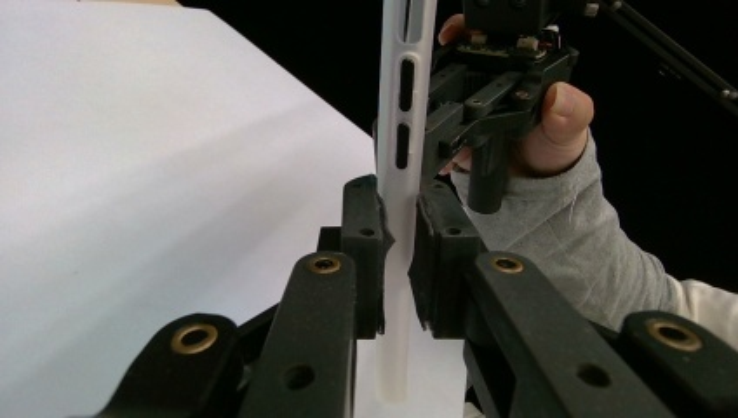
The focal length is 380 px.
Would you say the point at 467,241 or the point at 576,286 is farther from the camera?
the point at 576,286

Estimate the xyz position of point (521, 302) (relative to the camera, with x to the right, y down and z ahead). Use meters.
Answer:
(0.026, 0.016, 0.063)

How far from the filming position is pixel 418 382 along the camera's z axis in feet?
0.94

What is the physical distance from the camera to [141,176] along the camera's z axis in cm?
27.2

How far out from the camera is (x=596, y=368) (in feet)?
0.16

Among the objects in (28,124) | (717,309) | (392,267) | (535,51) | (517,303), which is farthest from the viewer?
(717,309)

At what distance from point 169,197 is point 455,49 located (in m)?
0.22

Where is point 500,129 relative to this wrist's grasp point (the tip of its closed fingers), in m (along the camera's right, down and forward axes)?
(0.051, -0.043, 0.060)

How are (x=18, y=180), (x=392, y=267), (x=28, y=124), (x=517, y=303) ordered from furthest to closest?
(x=28, y=124) > (x=18, y=180) > (x=392, y=267) > (x=517, y=303)

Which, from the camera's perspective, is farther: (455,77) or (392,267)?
(455,77)

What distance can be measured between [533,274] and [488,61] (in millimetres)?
162

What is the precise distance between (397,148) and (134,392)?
0.07 m

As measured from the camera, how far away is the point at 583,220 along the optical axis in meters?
0.27

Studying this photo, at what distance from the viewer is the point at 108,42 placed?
0.35m

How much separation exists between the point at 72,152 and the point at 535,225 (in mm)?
326

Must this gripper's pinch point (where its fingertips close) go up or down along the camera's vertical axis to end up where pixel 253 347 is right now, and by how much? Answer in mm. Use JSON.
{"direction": "down", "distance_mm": 19}

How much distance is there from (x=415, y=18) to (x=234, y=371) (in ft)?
0.26

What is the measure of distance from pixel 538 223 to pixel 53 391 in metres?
0.29

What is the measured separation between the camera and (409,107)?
0.09 meters

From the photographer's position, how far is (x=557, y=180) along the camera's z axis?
0.24m

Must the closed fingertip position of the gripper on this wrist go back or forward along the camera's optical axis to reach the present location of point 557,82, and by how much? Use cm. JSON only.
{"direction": "forward", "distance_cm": 8.2}

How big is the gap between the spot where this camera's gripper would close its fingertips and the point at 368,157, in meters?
0.39

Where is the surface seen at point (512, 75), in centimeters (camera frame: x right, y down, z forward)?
(7.3, -6.6, 18.6)

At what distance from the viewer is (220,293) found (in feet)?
0.80

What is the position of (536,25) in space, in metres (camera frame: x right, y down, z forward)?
(0.088, -0.094, 0.192)

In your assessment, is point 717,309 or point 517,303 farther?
point 717,309

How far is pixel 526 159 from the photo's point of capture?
0.781 feet
